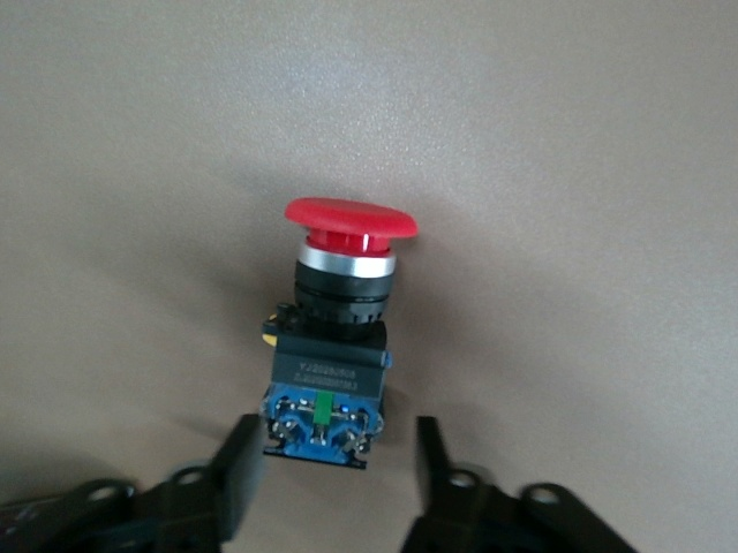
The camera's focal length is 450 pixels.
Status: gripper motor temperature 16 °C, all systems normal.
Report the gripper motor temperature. The gripper motor temperature is 16 °C.
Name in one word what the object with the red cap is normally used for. Stopping
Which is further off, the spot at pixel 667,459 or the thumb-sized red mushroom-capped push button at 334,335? spot at pixel 667,459
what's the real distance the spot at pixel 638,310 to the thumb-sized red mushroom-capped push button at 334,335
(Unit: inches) 4.2
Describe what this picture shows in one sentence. A red mushroom-head push button with a black and blue switch body lies on a plain beige-grey surface, with two black gripper fingers reaching in from the bottom edge.
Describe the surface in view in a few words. A plain, smooth beige-grey surface.
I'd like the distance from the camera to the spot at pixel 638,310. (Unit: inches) 6.1
